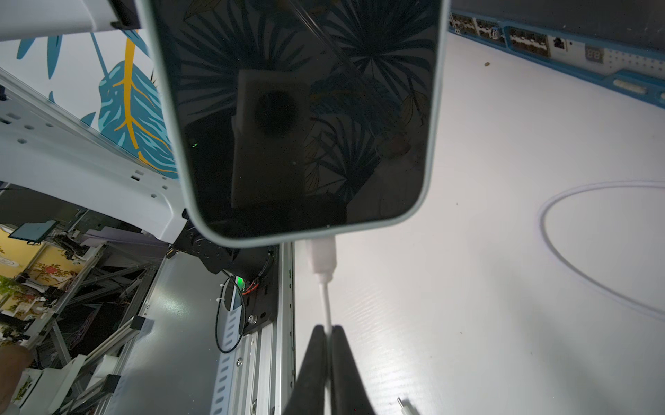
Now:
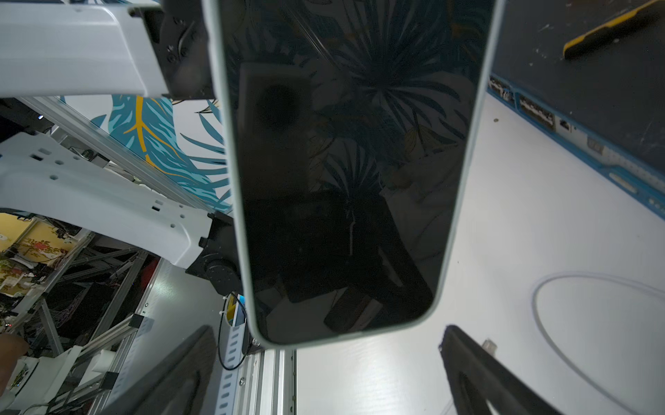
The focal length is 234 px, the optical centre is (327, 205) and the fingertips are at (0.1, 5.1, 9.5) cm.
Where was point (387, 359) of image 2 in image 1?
[387, 315]
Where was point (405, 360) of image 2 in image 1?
[407, 312]
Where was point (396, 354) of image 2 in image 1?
[397, 307]
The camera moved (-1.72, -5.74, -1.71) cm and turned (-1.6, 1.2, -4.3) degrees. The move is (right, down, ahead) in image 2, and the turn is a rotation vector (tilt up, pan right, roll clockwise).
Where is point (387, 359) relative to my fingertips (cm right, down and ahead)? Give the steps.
Same point in image 1: (387, 315)
Lens distortion: small
With the camera's turn undone = (387, 315) rotated by (1.6, -1.2, 4.3) degrees = (373, 311)
Shift in y = 311 - 359 = -48 px
Pixels from centre = 311 - 205 = 106 px
Depth = (focal length * move down - pixels from centre * move ahead) / shift = (234 * (-5.74) - 106 * (-1.71)) / (-48) = (-1343.16 - (-181.26)) / (-48) = -1161.9 / (-48) = 24.2 cm
Right of the camera ≈ 6.2 cm
Down from the camera ≈ 15.0 cm
Offset = (right, down, depth) - fingertips = (6.2, 15.0, 24.2) - (0.1, 5.1, 9.5) = (6.1, 9.9, 14.7) cm
If I closed now, would that point be between the fingertips? no
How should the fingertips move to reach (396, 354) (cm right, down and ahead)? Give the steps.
Same point in image 1: (397, 307)
Lens distortion: small, but non-square pixels can throw off triangulation
Estimated depth ≈ 24.5 cm
Right of the camera ≈ 7.3 cm
Down from the camera ≈ 14.6 cm
Offset = (right, down, depth) - fingertips = (7.3, 14.6, 24.5) - (0.1, 5.1, 9.5) = (7.2, 9.5, 15.0) cm
If I closed now, would that point be between the fingertips? no
